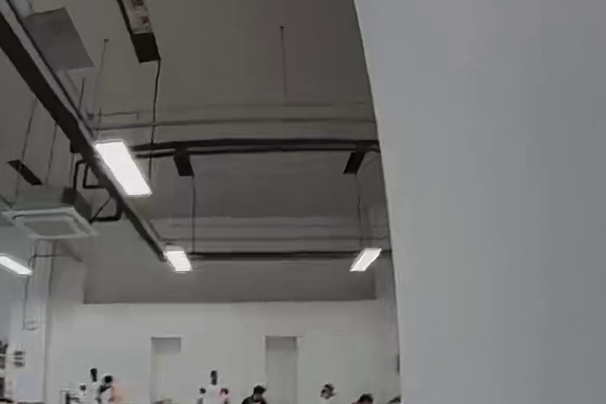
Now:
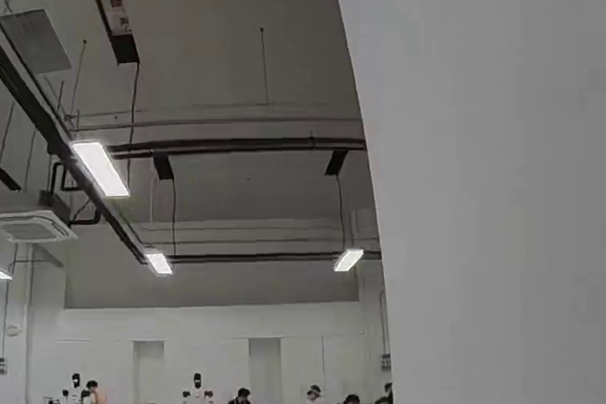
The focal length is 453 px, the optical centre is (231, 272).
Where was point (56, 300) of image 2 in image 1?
[75, 295]
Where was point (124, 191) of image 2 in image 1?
[145, 189]
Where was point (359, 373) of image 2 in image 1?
[374, 372]
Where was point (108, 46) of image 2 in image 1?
[129, 45]
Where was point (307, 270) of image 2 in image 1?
[325, 269]
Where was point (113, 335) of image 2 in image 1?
[131, 331]
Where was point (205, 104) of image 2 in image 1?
[225, 104]
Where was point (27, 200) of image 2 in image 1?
[49, 196]
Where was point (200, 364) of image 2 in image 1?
[217, 361]
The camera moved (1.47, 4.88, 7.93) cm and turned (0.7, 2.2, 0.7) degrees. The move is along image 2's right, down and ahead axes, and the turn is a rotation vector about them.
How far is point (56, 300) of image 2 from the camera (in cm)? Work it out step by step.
Same point in image 1: (75, 295)
Lens distortion: too large to triangulate
Estimated depth ≈ 884.2 cm
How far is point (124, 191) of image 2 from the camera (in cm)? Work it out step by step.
Same point in image 1: (145, 189)
Lens distortion: small
Without the rotation = (145, 189) rotated by (-0.7, -2.2, -0.7) degrees = (126, 195)
Parallax in y = 195 - 191 = 4 px, too small to triangulate
Estimated depth ≈ 484.1 cm
